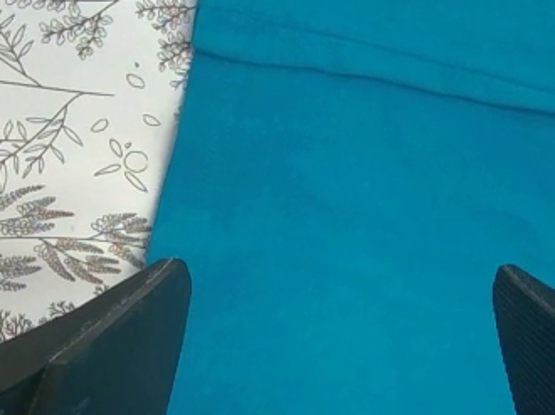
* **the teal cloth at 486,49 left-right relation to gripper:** right
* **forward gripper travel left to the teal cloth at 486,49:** 15 cm
